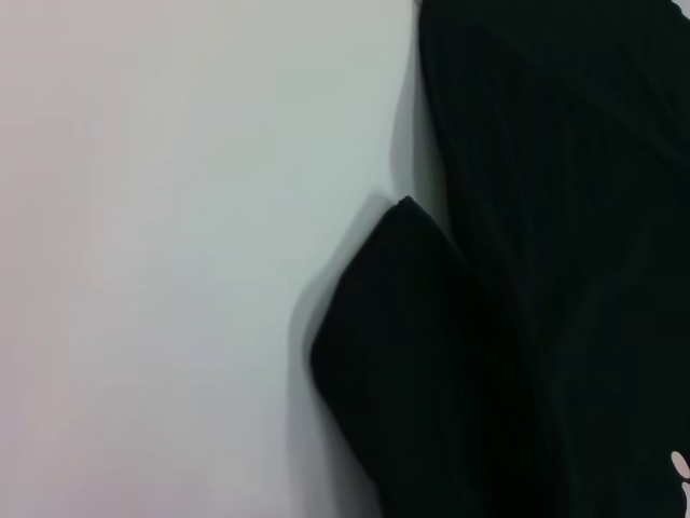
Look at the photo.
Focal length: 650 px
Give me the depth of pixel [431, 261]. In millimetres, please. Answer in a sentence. Seen from the camera, pixel [431, 261] lies at a depth of 263 mm.
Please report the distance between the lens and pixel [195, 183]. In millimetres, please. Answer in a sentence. From where the picture was taken, pixel [195, 183] is about 213 mm away.
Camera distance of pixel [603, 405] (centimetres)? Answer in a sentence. From where the picture was taken, pixel [603, 405] is about 29.6 cm away.
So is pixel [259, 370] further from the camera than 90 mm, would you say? yes
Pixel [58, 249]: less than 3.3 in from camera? no
